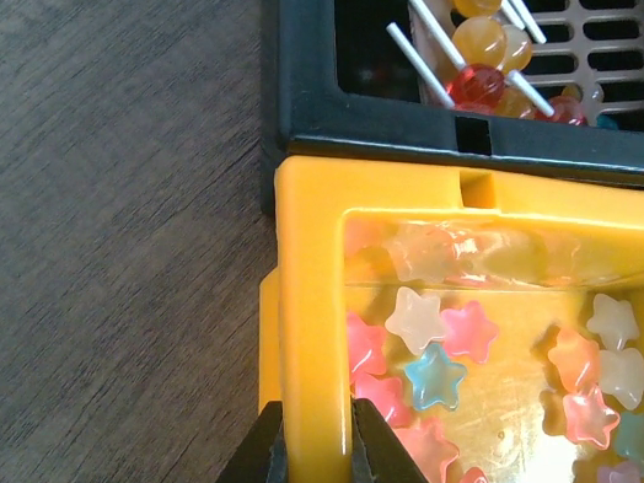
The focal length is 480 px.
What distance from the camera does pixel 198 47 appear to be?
16.1cm

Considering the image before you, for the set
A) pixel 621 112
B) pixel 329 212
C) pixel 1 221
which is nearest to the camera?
pixel 329 212

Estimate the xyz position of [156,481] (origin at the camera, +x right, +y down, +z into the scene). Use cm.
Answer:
(-4.5, 6.6, 12.9)

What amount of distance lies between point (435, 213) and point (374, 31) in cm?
11.0

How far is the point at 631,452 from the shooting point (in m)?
0.150

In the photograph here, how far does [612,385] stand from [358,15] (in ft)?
0.489

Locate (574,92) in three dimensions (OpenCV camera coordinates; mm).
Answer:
(98, -58, 188)

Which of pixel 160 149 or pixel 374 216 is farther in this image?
pixel 160 149

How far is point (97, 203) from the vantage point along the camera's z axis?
141mm

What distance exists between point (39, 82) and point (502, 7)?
0.514ft

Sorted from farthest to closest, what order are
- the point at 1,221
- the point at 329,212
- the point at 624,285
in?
the point at 624,285
the point at 1,221
the point at 329,212

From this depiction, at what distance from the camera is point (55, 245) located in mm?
135

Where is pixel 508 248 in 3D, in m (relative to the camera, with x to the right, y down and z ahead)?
(0.041, 0.002, 0.106)

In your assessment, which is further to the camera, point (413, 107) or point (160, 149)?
point (160, 149)

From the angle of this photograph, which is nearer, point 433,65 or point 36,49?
point 36,49

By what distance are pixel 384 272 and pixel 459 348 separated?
3.8cm

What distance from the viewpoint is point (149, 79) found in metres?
0.154

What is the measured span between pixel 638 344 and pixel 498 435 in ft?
0.195

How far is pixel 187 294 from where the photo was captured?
143 mm

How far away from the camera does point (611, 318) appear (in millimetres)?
157

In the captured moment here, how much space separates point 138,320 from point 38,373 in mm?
29

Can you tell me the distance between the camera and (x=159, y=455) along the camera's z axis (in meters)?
0.131

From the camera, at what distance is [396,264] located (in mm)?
116
